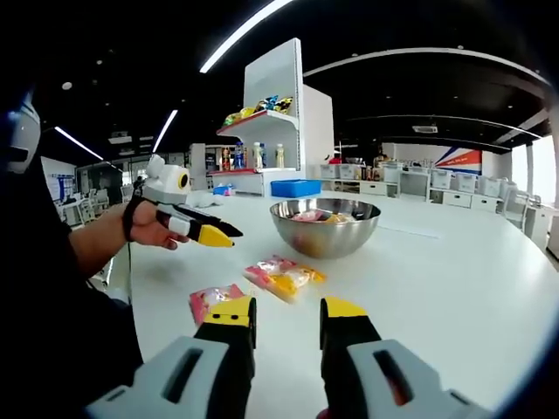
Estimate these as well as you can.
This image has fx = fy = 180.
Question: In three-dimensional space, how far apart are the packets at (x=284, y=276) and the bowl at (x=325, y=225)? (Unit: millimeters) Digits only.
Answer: 89

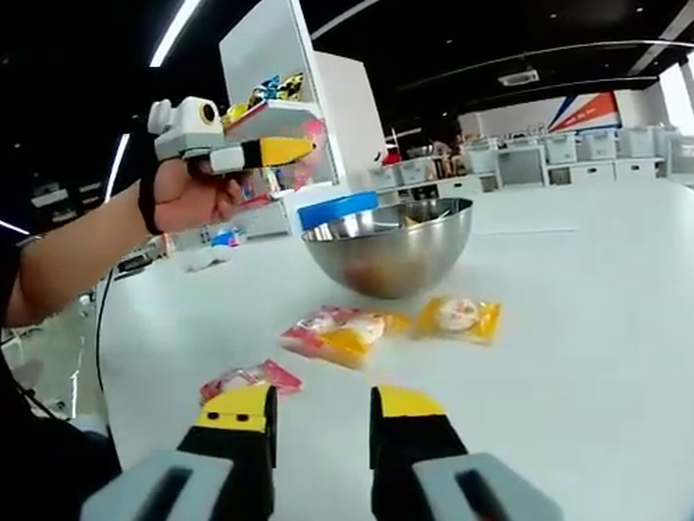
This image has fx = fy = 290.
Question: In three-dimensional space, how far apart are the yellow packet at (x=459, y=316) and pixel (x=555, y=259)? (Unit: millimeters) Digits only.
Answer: 194

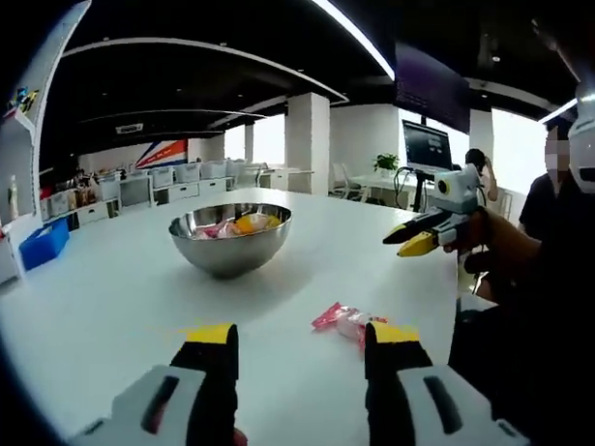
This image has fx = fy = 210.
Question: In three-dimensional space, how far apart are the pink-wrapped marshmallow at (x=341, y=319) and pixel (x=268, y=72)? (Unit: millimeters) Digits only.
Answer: 4140

